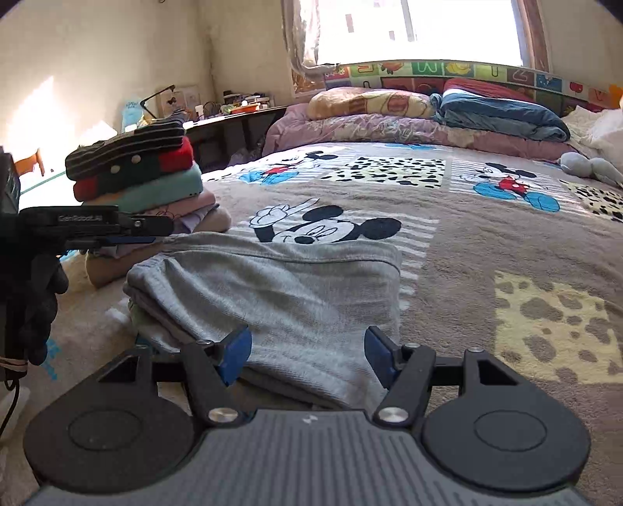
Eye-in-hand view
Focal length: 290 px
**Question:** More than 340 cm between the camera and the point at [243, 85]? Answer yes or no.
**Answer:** No

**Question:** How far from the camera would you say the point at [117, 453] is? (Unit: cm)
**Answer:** The depth is 3.6 cm.

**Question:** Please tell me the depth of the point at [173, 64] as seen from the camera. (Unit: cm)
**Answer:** Somewhere near 160.7 cm.

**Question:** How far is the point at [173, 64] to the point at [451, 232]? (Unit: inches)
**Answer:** That's roughly 89.1 in.

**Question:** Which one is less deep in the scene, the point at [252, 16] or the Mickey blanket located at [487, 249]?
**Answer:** It's the Mickey blanket located at [487, 249].

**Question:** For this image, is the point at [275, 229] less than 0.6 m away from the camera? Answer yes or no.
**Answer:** Yes

